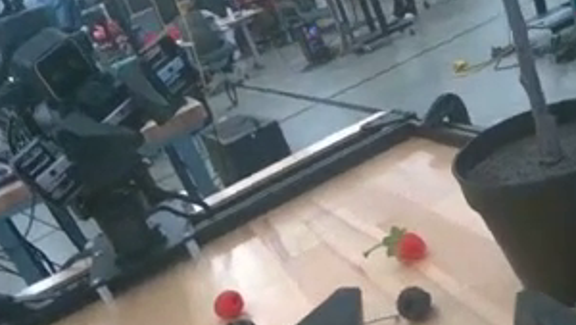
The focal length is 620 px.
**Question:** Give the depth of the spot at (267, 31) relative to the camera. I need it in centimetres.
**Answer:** About 457.6 centimetres.

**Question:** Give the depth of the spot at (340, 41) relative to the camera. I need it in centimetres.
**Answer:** About 470.6 centimetres.

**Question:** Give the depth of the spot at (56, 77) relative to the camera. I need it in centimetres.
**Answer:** About 59.4 centimetres.

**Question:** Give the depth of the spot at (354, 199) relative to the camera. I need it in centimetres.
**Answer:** About 69.8 centimetres.

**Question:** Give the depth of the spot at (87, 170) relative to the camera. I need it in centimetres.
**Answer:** About 58.2 centimetres.

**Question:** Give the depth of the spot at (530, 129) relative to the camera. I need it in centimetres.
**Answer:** About 41.1 centimetres.

